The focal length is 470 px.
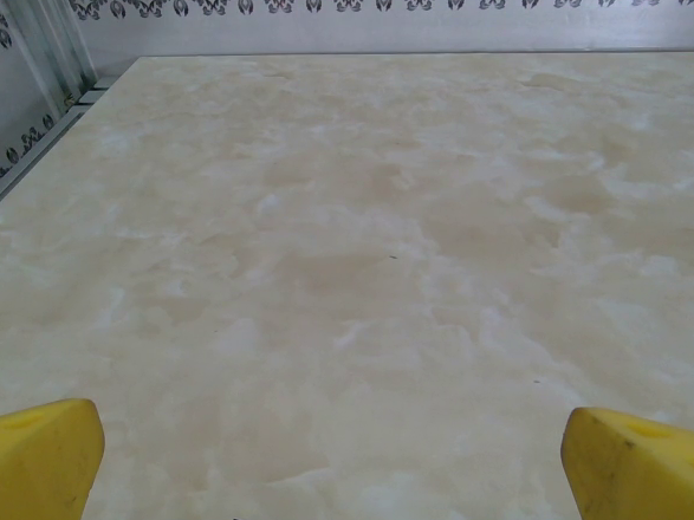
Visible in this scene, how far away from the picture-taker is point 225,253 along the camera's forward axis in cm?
24.4

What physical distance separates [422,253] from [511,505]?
0.395ft

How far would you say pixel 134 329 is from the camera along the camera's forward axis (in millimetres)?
210

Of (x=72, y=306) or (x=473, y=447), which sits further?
(x=72, y=306)

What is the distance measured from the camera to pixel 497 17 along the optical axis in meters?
0.39

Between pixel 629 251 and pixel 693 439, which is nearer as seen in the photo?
pixel 693 439

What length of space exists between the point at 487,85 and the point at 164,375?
0.32 meters

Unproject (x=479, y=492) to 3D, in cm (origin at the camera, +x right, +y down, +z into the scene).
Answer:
(4.5, 7.9, 15.8)

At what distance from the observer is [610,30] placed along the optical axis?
1.296ft

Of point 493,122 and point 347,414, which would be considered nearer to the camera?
point 347,414

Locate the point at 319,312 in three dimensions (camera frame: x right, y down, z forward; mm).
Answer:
(-13, 24, 214)

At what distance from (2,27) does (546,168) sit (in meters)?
0.45

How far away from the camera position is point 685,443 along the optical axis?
0.254 feet

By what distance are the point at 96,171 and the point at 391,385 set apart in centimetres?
24.5

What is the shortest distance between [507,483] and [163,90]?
376 millimetres

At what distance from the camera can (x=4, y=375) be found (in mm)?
194

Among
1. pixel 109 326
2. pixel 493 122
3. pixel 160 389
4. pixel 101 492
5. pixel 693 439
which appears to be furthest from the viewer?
pixel 493 122

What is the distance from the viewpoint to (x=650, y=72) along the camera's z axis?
371 millimetres

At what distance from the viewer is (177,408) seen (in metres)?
0.18

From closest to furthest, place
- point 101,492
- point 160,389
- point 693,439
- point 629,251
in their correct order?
point 693,439
point 101,492
point 160,389
point 629,251

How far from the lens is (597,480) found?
86 millimetres

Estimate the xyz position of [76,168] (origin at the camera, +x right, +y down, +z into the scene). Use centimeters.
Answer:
(-18.4, -6.2, 30.6)

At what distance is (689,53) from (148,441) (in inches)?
19.09
